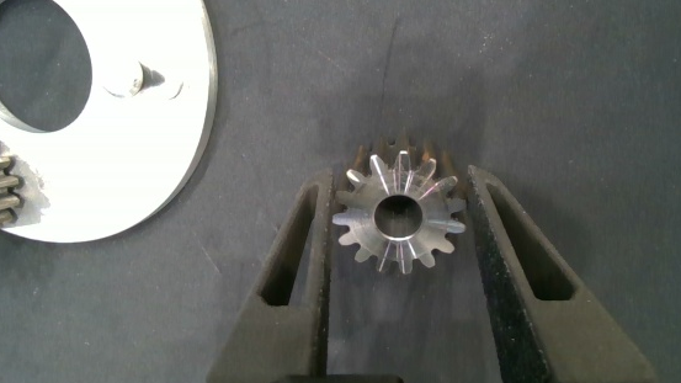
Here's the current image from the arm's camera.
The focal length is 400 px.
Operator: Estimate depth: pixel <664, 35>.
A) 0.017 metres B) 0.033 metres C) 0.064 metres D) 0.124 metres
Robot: D)
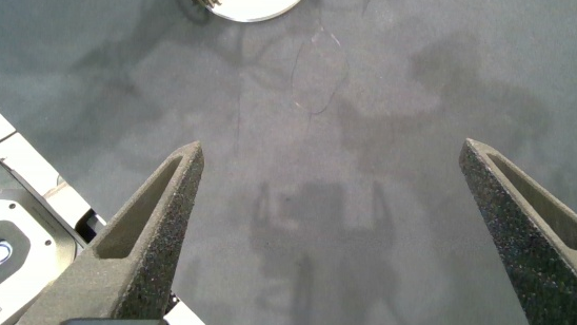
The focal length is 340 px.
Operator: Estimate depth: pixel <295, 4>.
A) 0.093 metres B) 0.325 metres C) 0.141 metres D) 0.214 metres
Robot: B)
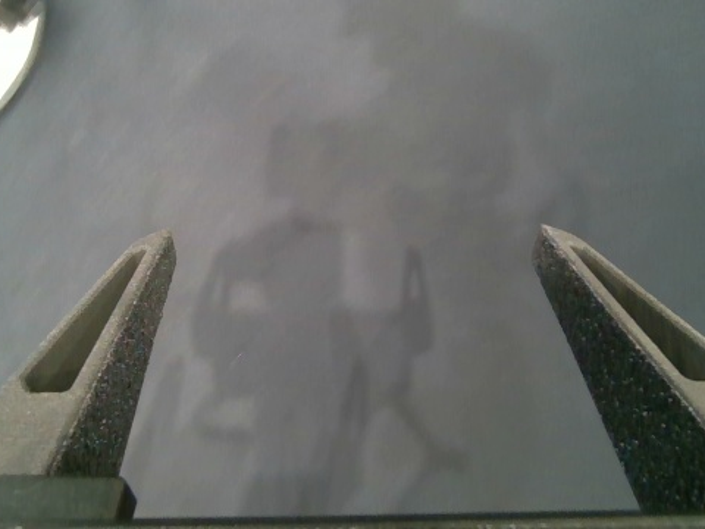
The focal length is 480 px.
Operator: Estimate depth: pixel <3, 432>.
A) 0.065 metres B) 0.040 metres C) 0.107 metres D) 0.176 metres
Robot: A)
